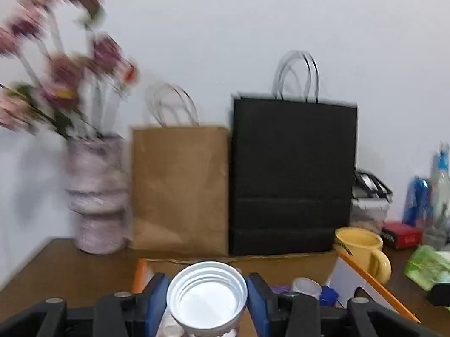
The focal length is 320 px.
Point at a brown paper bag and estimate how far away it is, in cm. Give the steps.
Position in the image: (180, 165)
Edges: (179, 252), (180, 125)
Apparent size = sqrt((180 - 179)^2 + (252 - 125)^2) = 127 px
True size ≈ 26.7 cm
Depth = focal length * true size / apparent size = 320 * 26.7 / 127 = 67.3 cm
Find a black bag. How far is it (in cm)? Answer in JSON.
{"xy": [293, 150], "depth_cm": 60.5}
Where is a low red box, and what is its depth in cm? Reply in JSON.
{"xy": [400, 236], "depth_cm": 67.1}
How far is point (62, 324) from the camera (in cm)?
8.5
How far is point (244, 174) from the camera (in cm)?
61.7
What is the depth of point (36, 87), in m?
0.545
